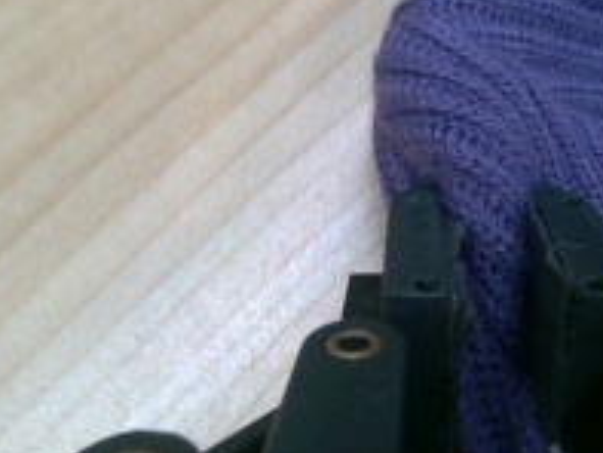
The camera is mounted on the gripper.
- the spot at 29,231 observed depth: 15 cm
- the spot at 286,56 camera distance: 15 cm
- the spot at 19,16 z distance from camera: 16 cm
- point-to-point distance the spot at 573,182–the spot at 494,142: 2 cm
